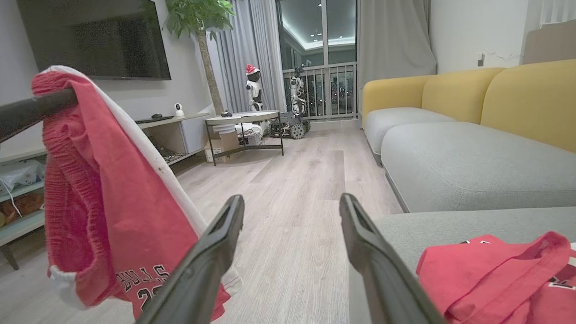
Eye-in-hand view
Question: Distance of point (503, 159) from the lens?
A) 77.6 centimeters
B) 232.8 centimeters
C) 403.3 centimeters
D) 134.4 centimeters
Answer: A

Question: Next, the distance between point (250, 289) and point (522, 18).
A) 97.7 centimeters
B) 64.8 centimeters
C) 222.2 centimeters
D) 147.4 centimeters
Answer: C

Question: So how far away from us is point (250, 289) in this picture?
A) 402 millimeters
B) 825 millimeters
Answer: B

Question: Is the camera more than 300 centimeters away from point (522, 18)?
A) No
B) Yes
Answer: A

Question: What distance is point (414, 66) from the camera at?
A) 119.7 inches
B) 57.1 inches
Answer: A

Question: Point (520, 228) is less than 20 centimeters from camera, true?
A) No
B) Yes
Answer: A

